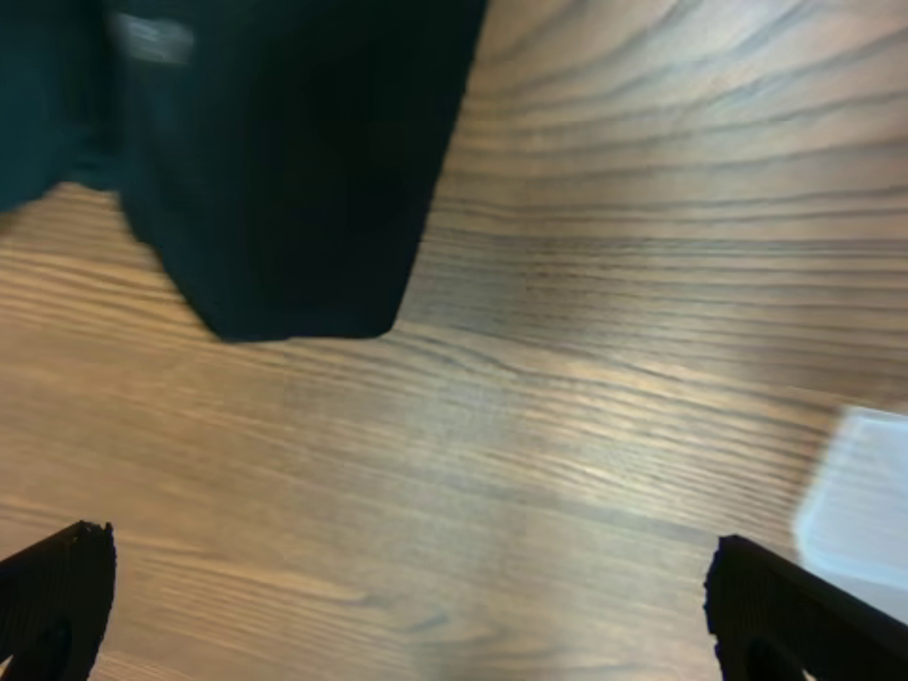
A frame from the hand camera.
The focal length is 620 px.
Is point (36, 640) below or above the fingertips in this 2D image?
below

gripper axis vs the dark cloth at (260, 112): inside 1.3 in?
nope

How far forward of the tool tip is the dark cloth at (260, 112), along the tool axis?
0.122 m

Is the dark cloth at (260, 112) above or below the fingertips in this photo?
above

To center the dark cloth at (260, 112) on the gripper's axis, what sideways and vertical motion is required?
0.043 m to the left, then 0.054 m up

